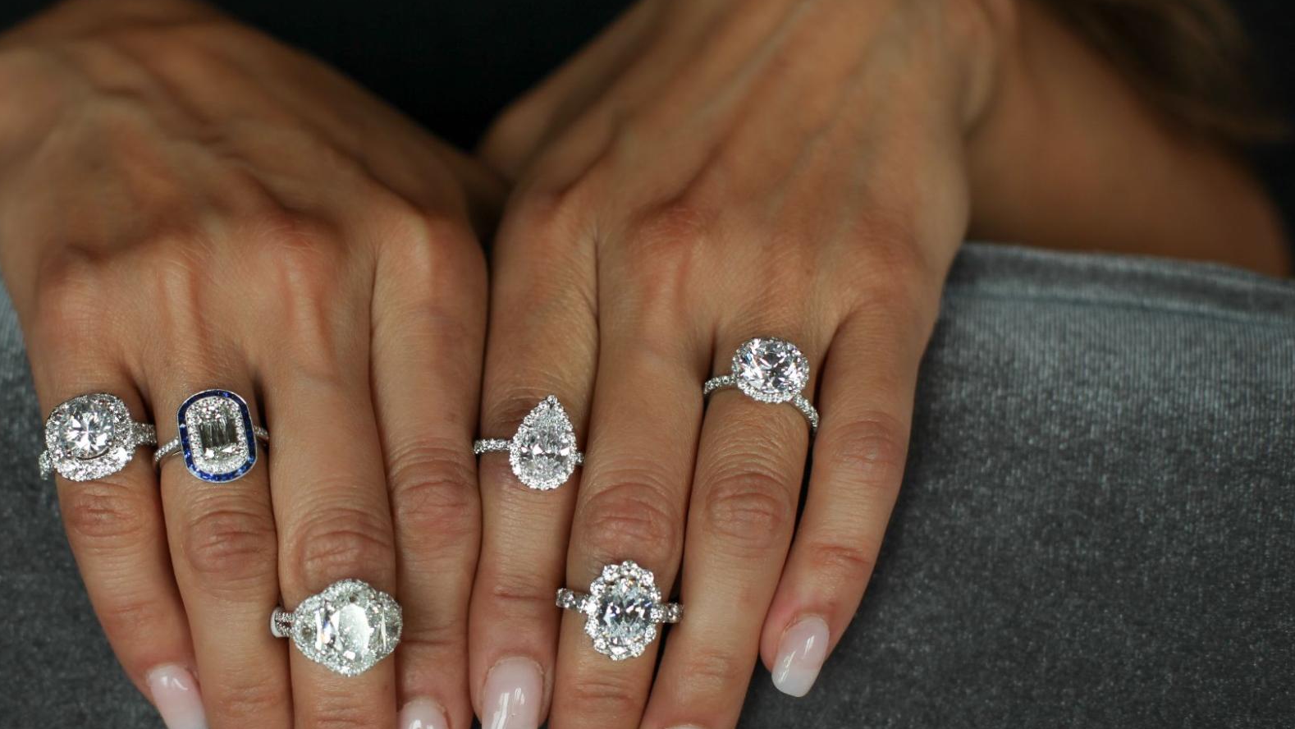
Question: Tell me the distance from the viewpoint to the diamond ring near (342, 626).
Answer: Looks like 0.24m.

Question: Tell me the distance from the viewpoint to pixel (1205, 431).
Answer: Looks like 0.26m.

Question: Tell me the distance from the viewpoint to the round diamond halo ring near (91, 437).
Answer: Looks like 0.25m.

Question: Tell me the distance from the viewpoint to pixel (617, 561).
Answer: Looks like 0.25m.

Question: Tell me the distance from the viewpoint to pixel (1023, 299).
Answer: Looks like 0.28m.

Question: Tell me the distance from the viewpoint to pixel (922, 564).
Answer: Looks like 0.26m.

